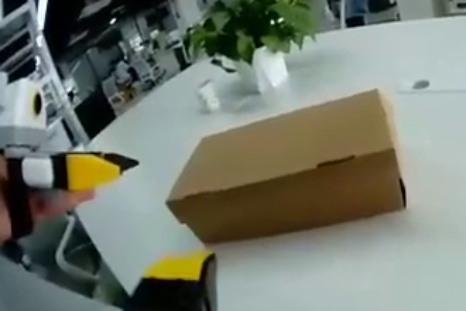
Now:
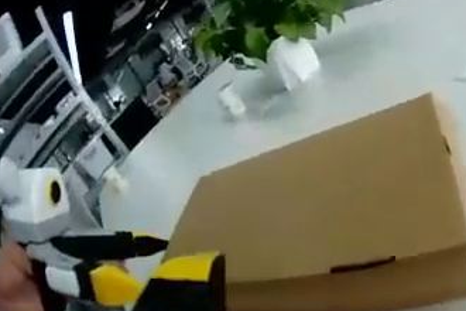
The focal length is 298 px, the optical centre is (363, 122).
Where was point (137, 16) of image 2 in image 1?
[104, 8]
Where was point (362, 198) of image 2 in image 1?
[335, 136]
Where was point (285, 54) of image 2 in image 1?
[263, 62]
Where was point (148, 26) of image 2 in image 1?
[112, 20]
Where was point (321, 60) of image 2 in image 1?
[289, 71]
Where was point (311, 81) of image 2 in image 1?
[280, 87]
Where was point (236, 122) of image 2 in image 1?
[211, 113]
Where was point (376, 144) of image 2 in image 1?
[342, 113]
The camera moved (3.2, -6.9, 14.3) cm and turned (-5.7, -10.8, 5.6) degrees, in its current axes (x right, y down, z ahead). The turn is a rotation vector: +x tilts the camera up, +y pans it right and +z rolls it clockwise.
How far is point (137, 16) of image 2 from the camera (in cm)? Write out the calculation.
Match in image 1: (104, 8)
Lens distortion: too large to triangulate
Depth by eye ~ 448.9 cm
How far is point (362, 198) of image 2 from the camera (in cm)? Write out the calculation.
Match in image 1: (335, 136)
Lens distortion: small
With the camera's turn undone = (335, 136) rotated by (5.7, 10.8, -5.6) degrees = (391, 106)
Parallax in y = 106 - 198 = -92 px
Pixels from centre = 106 - 122 = -16 px
Depth = (focal length * move down - pixels from centre * move ahead) / parallax = (298 * (-6.9) - (-16) * 14.3) / (-92) = (-2056.2 - (-228.8)) / (-92) = -1827.4 / (-92) = 19.9 cm
